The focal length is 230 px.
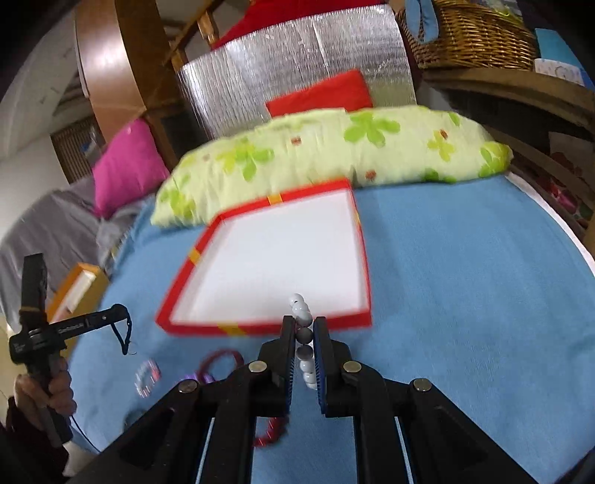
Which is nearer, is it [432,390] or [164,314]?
[432,390]

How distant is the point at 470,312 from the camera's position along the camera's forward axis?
6.81 inches

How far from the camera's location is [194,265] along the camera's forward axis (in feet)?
1.153

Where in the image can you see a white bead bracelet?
(302, 312)

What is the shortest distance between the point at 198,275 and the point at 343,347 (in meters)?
0.307

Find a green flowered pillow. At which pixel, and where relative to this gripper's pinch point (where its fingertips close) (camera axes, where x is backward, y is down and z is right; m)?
(334, 152), offset (-0.222, -0.221, 0.055)

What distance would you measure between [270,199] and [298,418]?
1.183 feet

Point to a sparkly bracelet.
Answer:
(147, 377)

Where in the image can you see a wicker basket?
(468, 33)

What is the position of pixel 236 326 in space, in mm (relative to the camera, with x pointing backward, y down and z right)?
(-217, 64, -65)

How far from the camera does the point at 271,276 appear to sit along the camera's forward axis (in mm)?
286

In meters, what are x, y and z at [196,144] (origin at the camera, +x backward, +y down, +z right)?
(-0.950, -0.594, -0.524)

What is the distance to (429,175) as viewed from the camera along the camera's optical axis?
0.334 m

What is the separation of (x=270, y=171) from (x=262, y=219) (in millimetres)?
89

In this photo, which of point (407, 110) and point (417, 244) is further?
point (407, 110)

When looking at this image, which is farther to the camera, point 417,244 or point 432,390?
point 417,244

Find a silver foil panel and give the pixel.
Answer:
(297, 63)

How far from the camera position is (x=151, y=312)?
0.319m

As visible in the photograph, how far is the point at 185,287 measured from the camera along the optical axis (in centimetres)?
32.0

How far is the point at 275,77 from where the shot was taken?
72.7 centimetres

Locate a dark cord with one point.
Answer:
(124, 335)

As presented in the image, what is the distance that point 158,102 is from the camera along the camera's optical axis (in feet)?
2.276

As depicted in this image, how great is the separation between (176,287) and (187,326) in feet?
0.315
